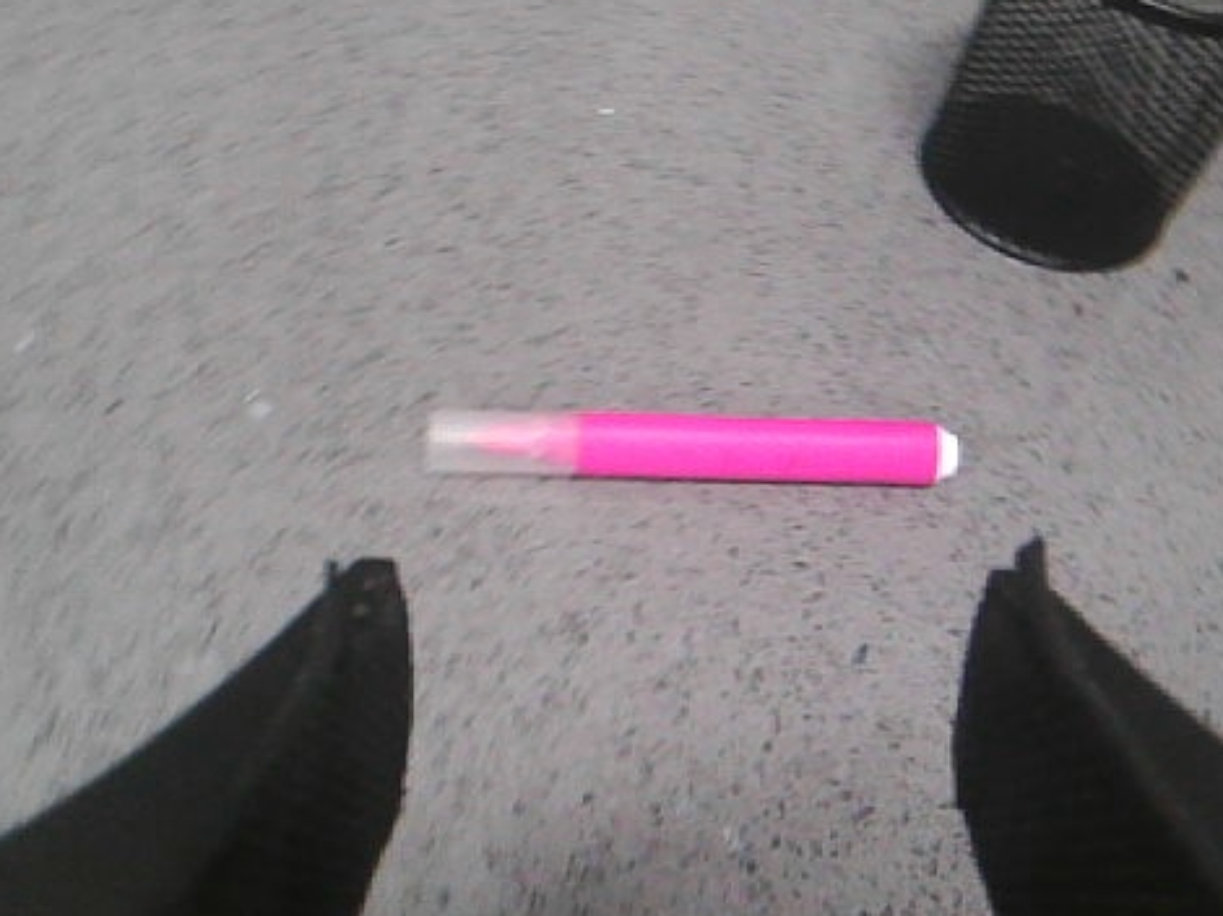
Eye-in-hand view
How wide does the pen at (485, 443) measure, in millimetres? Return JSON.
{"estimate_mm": 16}
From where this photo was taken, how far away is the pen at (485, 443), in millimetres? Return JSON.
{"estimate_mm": 305}
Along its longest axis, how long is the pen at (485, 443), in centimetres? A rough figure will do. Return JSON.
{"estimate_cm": 13}
